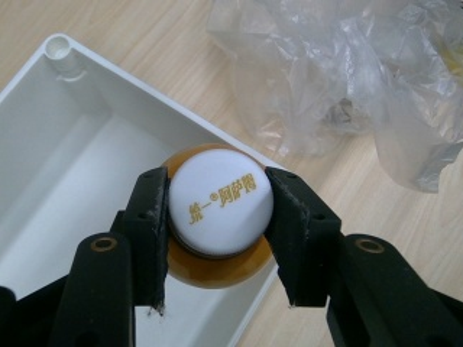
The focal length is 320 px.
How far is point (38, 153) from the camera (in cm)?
24.9
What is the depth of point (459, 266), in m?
0.240
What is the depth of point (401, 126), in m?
0.177
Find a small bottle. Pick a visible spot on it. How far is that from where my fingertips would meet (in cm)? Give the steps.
Where the fingertips would meet: at (216, 194), depth ≈ 11.4 cm
Small bottle: at (220, 193), depth ≈ 9.1 cm
Ahead = object depth − fingertip depth = 9.1 − 11.4 = -2.3 cm
Right of the fingertips ≈ -0.1 cm
Down from the fingertips ≈ -0.2 cm
Distance = √(ahead² + right² + down²) = √((-2.3)² + (-0.1)² + (-0.2)²) = 2.3 cm
